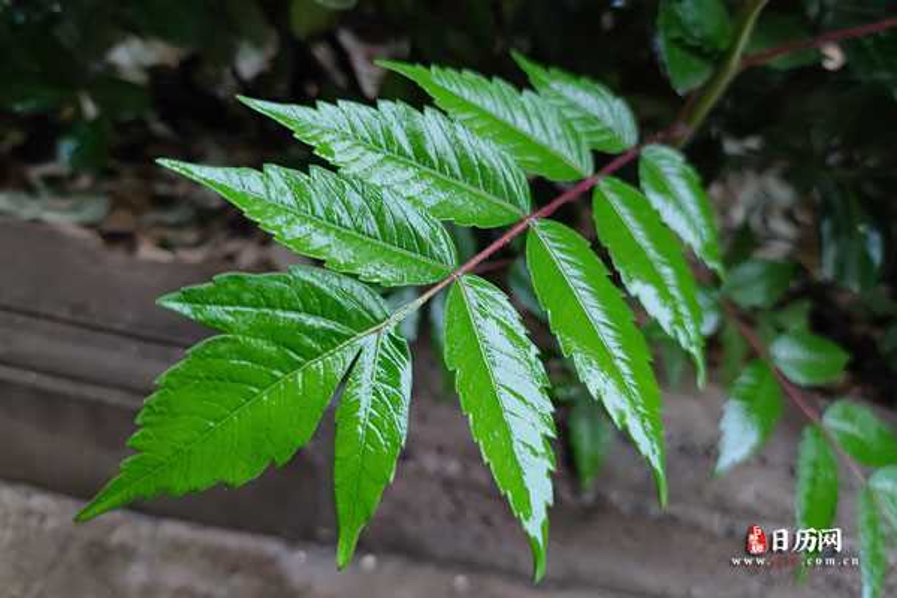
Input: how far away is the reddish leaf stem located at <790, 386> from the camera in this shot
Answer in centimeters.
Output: 31.5 centimeters
